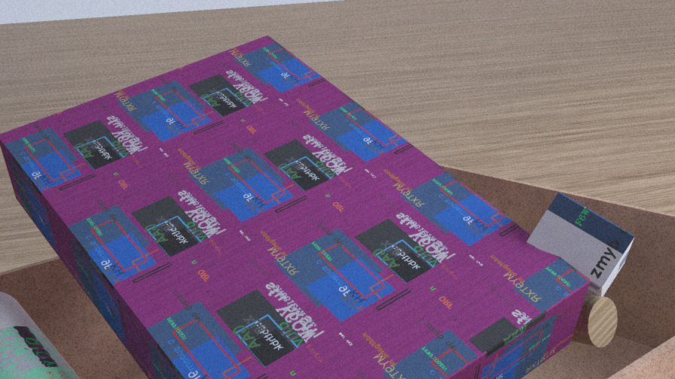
Give me the depth of the box @ (583, 241). Measure in cm.
47.3 centimeters.
How far is the spot at (543, 245) from where the picture was taken? Measure in cm.
47.9 centimeters.
Estimate the camera's range to the spot at (4, 334). Measure in cm.
46.6 centimeters.
Between the spot at (435, 265) and the spot at (116, 126), which is at greater depth?
The spot at (116, 126).
How far away does the spot at (188, 53) sit from the point where this was shot? Measure in cm.
284.2 centimeters.
